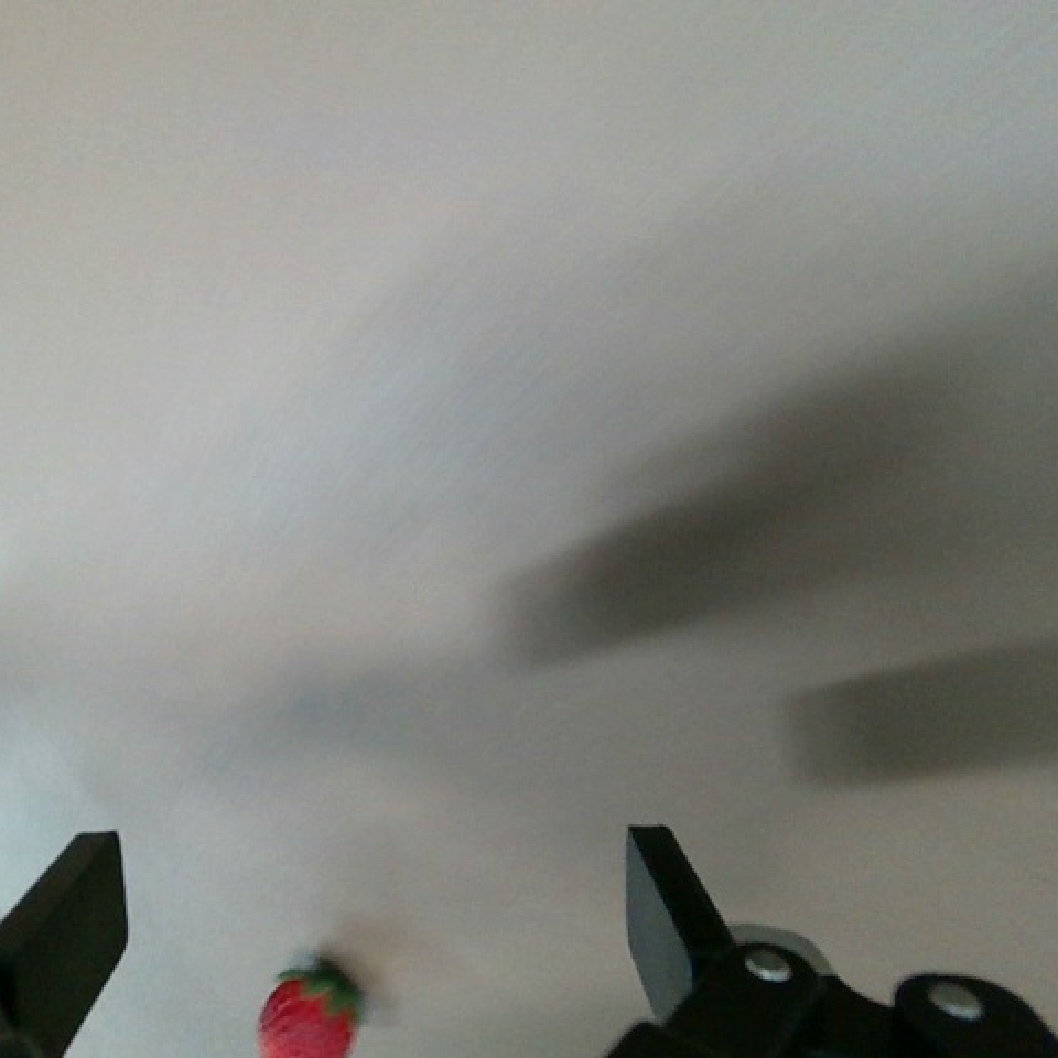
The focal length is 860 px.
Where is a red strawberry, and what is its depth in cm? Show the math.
Location: (311, 1012)
Edges: (263, 1008), (362, 1008)
Apparent span = 362 - 263 = 99 px
Physical span ≈ 3.1 cm
Depth = focal length · physical span / apparent span = 860 · 3.1 / 99 = 26.9 cm
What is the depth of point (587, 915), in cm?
20.8
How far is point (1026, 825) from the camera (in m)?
0.149
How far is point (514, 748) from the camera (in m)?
0.198
